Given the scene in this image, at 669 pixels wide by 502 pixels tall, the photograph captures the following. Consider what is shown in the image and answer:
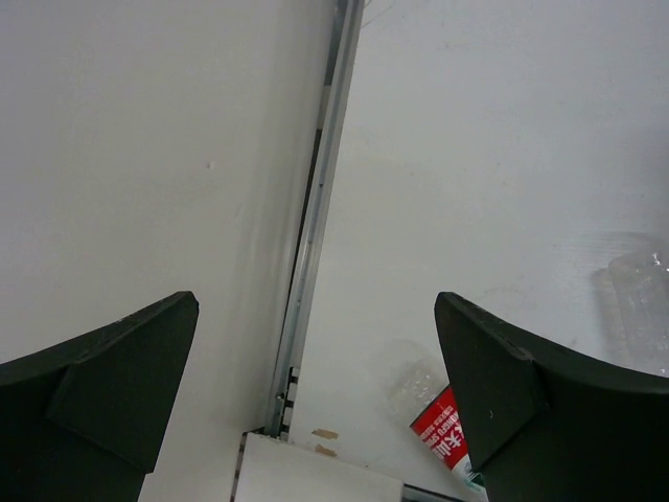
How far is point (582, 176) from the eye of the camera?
428 mm

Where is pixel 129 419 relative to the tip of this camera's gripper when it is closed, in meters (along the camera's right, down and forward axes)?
(-0.044, 0.022, -0.053)

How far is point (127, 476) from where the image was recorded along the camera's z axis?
3.77 inches

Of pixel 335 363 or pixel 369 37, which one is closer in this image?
pixel 335 363

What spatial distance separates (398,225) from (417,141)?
0.109 metres

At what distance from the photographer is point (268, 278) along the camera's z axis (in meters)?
0.537

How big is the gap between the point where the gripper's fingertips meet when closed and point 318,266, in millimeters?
371

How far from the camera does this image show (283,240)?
57.3 cm

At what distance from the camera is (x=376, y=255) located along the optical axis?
19.34 inches

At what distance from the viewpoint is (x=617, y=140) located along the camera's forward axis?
42.4 centimetres

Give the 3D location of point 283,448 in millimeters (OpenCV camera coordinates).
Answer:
(-62, 222, 472)

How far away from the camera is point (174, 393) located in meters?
0.123

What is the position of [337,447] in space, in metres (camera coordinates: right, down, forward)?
(0.000, 0.213, 0.457)

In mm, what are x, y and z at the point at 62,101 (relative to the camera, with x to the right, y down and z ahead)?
(-178, -100, 261)

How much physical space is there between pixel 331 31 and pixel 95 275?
564 millimetres

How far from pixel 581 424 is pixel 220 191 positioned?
404mm

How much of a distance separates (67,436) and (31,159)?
9.42 inches

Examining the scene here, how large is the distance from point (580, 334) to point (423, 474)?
212 millimetres

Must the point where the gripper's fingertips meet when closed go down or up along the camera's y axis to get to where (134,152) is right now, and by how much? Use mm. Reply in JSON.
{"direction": "up", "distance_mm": 98}

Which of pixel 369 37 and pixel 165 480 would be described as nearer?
pixel 165 480

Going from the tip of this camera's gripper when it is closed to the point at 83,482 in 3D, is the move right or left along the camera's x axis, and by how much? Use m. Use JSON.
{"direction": "left", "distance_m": 0.044}

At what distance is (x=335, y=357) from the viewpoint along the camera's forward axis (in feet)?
1.580

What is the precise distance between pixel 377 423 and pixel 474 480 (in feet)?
0.394

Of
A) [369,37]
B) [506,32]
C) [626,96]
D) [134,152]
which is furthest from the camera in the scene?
[369,37]

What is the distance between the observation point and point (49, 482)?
0.072 meters

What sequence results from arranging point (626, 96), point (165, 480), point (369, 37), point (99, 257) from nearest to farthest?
point (99, 257)
point (165, 480)
point (626, 96)
point (369, 37)

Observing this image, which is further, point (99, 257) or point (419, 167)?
point (419, 167)
